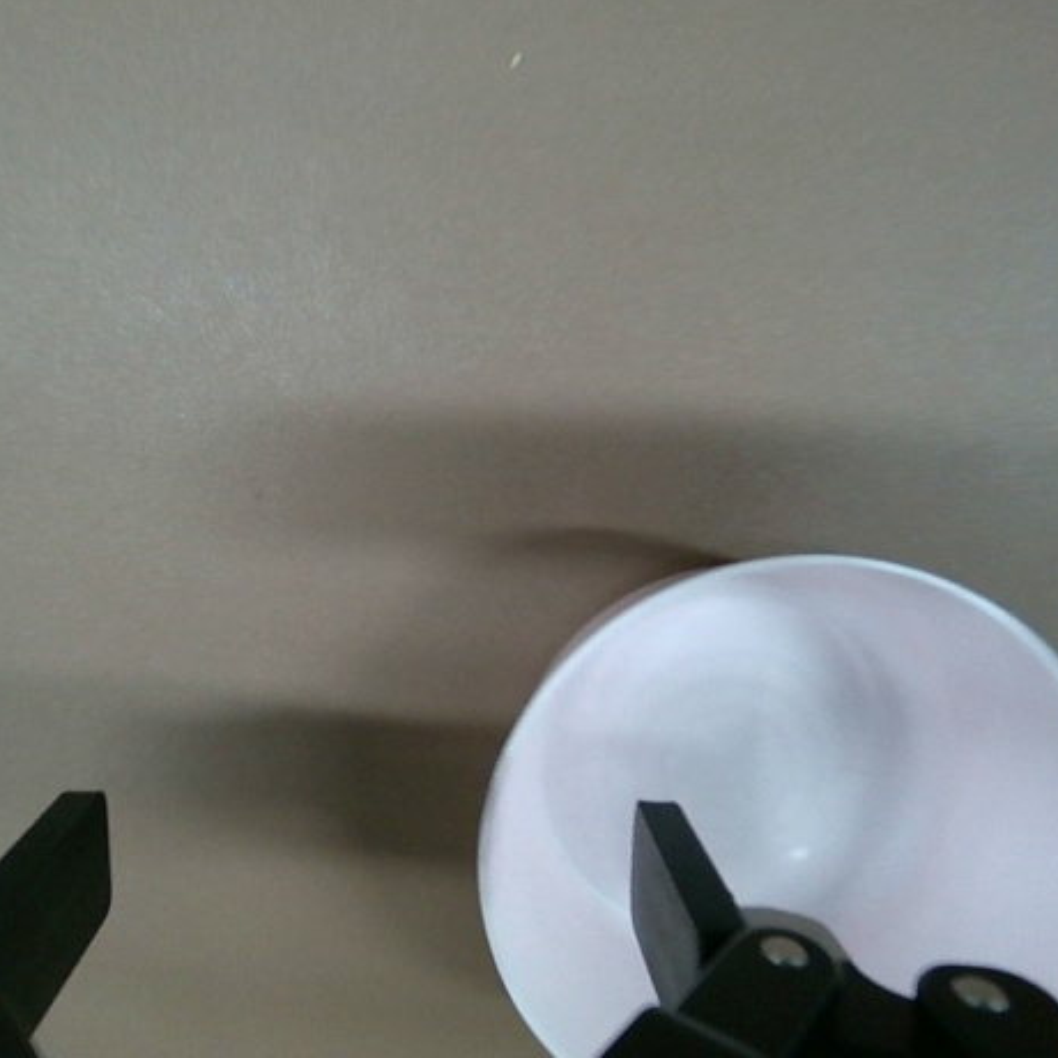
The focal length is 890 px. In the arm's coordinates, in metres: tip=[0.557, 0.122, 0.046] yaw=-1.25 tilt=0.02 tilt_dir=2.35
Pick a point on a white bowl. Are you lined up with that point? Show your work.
White bowl: at (888, 764)
Where the gripper would land: (391, 747)
Gap right in the image ≈ 0.117 m
Gap up in the image ≈ -0.002 m
Image right, in the arm's axes = (cos(yaw), sin(yaw)) = (cos(-1.25), sin(-1.25)) = (0.315, -0.949)
Image up, in the arm's axes = (-sin(yaw), cos(yaw)) = (0.949, 0.315)
Move = gap right * image right + gap up * image up = 0.117 * (0.315, -0.949) + (-0.002) * (0.949, 0.315) = (0.035, -0.112) m
New position = tip + move = (0.557, 0.122) + (0.035, -0.112) = (0.592, 0.010) m
Distance to move = sqrt(0.035^2 + (-0.112)^2) = 0.117 m
Lined up (within 0.02 m)? 0.117 >= 0.02, so no
